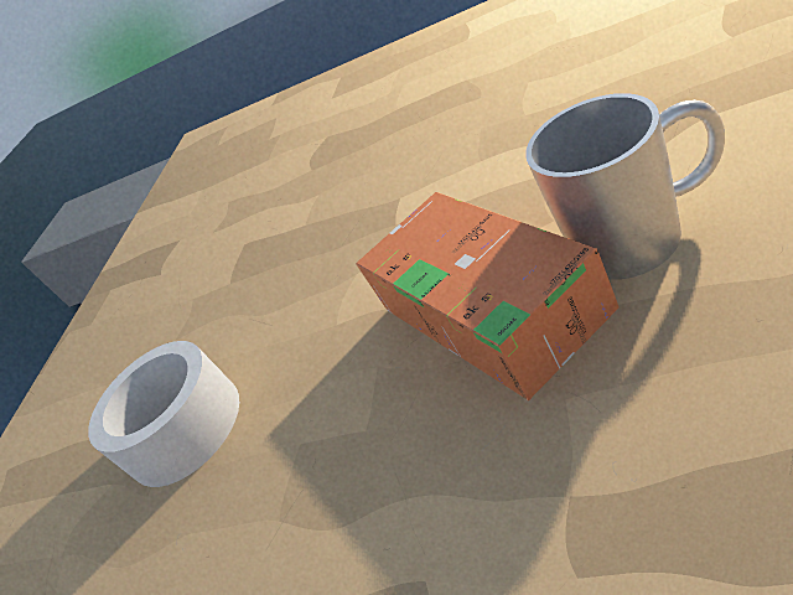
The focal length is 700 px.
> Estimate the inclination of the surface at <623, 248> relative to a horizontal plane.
86°
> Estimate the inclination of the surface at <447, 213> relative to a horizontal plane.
0°
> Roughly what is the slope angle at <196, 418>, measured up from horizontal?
90°
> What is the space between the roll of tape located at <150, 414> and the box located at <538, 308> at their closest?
135 millimeters
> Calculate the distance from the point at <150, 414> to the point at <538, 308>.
343 millimeters
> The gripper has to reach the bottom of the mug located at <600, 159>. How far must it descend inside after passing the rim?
88 millimeters
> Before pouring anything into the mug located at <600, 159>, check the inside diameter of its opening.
72 millimeters
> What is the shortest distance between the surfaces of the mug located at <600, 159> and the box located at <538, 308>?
11 millimeters
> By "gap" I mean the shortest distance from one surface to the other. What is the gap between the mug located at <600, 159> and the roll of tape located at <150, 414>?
271 millimeters
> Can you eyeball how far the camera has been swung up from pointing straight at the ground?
54°
